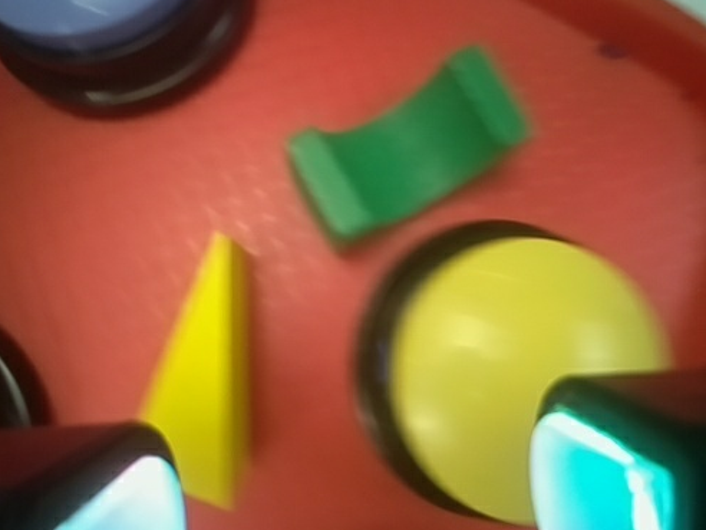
Operator: How far away from the viewer does the spot at (596, 9) sit? Answer in a sentence.
Robot: It's 15.8 cm away.
Operator: the depth at the spot at (217, 476)? Tell me briefly.
Robot: Maybe 11.0 cm.
Operator: What's the distance between the spot at (27, 275) and the spot at (586, 204)? Tell me briefly.
Robot: Just about 18.1 cm.
Operator: What's the distance from my viewpoint to the spot at (27, 275)? Answer in a sentence.
Robot: The spot at (27, 275) sits about 14.4 cm away.
